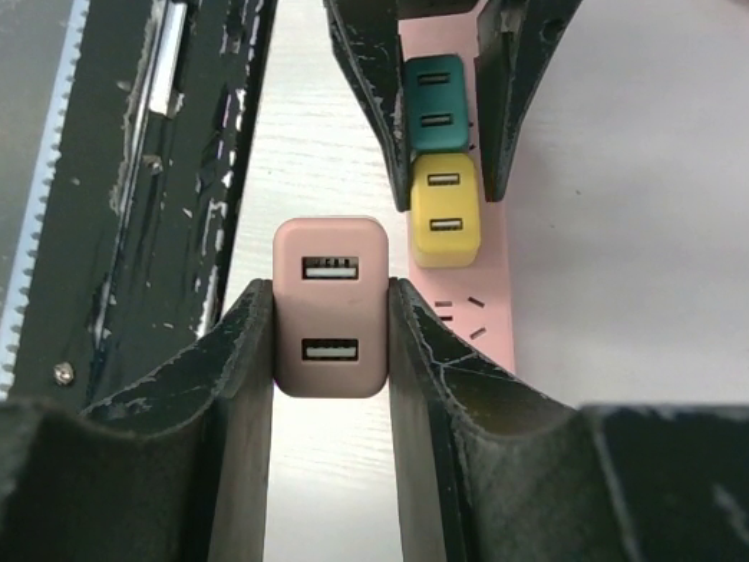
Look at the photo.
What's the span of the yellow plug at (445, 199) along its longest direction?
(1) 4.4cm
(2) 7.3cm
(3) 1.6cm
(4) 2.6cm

(1) 4.4cm

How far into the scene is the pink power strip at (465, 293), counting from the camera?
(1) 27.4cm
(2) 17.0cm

(1) 27.4cm

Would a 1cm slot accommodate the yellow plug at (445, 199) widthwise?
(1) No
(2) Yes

(1) No

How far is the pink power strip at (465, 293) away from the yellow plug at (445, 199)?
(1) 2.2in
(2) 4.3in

(1) 2.2in

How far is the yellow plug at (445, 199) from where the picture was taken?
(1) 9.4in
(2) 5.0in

(1) 9.4in

